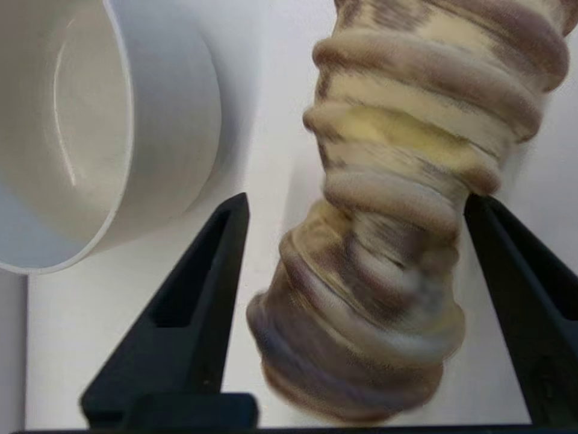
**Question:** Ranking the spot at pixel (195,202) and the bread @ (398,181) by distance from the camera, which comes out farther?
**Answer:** Comparing the spot at pixel (195,202) with the bread @ (398,181), the object at greater depth is the spot at pixel (195,202).

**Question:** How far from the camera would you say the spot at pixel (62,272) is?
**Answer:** Relative to the camera, the spot at pixel (62,272) sits at a depth of 23.2 cm.

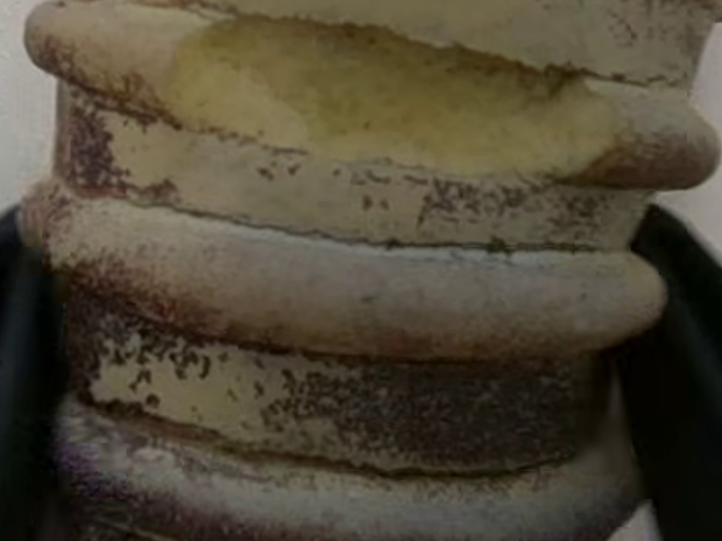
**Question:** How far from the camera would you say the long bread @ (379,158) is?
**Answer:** Relative to the camera, the long bread @ (379,158) sits at a depth of 9.0 cm.

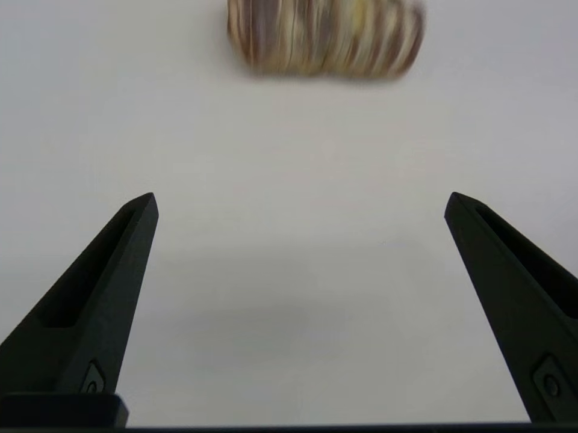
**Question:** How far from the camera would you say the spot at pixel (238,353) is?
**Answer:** Relative to the camera, the spot at pixel (238,353) sits at a depth of 31.5 cm.

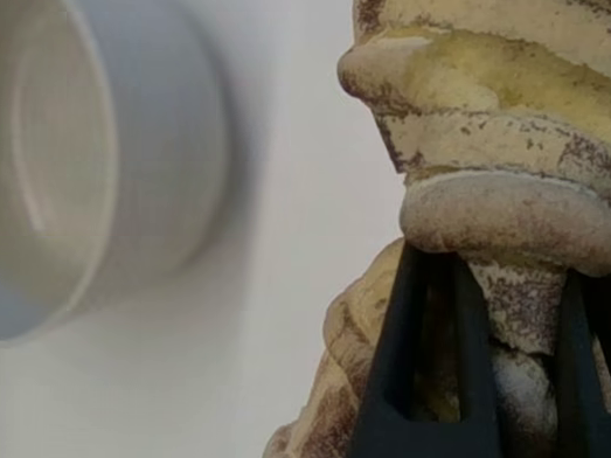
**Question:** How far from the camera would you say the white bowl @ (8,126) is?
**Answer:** Relative to the camera, the white bowl @ (8,126) sits at a depth of 26.8 cm.

